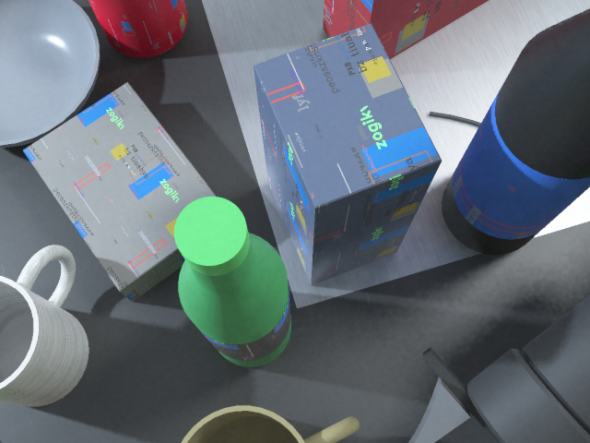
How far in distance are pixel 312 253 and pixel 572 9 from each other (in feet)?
1.135

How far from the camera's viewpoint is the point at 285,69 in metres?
0.359

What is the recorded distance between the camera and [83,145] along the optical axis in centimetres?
49.5

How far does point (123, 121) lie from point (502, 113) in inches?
11.15

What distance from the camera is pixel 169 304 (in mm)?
494

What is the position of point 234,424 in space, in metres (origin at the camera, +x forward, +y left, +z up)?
(0.462, 0.043, -0.143)

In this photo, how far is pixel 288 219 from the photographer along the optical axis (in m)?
0.480

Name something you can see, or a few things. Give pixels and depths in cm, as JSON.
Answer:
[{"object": "bottle", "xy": [232, 283], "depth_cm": 29.9}, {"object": "box", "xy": [343, 150], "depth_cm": 34.3}, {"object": "bowl", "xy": [7, 69], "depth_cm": 55.7}]

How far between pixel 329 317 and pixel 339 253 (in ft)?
0.235

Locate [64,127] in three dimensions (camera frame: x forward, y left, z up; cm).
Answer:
(50.0, 17.7, 7.2)

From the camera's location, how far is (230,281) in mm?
295

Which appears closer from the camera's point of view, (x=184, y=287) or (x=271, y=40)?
(x=184, y=287)

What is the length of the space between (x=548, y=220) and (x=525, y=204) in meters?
0.041

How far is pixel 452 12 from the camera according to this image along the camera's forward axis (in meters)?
0.553

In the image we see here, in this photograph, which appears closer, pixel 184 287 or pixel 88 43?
pixel 184 287

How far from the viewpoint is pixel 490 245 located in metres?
0.483

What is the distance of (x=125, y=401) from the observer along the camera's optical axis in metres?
0.471
